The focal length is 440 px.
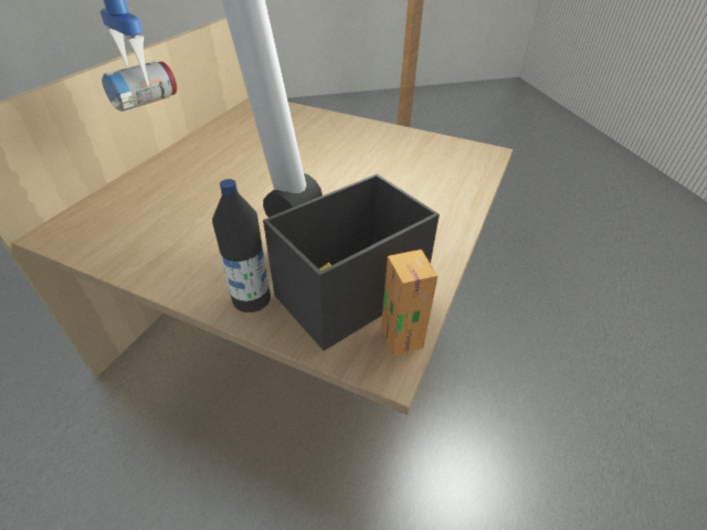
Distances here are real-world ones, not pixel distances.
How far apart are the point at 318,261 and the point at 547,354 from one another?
42.59 inches

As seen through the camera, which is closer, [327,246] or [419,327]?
[419,327]

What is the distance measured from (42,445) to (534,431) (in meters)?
1.57

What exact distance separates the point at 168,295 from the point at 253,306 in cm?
21.5

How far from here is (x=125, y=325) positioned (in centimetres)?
161.2

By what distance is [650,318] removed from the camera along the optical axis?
180.3 centimetres

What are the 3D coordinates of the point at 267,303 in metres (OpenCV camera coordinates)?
(-0.196, 0.087, 1.004)

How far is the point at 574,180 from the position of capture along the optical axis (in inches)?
101.79

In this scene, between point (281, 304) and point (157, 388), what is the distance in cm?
81.4

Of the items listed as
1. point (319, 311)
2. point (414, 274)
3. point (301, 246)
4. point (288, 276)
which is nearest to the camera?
point (414, 274)

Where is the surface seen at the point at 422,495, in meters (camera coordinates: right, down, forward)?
(0.203, 0.676, 1.286)

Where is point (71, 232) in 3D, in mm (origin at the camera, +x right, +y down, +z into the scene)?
(-764, -88, 1186)

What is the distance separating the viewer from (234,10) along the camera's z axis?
0.76 metres

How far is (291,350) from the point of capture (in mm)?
912

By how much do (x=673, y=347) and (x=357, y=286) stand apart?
1.52 metres

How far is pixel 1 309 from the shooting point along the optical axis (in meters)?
1.78

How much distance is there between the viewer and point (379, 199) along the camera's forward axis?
1.04 m

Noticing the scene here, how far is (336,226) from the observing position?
1018 millimetres

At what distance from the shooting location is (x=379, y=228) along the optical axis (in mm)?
1089

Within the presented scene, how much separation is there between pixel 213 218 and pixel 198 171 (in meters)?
0.66

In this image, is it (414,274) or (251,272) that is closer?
(414,274)

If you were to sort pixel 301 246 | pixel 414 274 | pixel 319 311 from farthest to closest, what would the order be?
pixel 301 246 > pixel 319 311 > pixel 414 274
